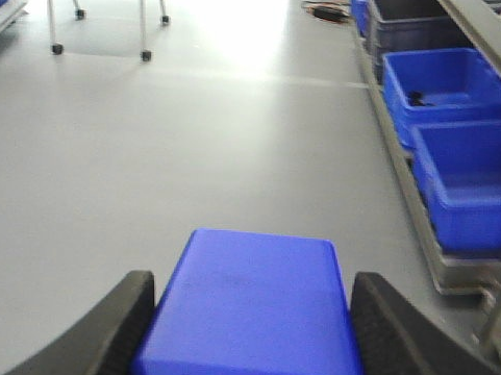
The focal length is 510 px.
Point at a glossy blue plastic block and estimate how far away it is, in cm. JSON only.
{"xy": [248, 361], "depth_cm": 9.9}
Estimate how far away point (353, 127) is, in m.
2.170
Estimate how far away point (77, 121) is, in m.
2.072
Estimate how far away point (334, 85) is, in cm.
248.3
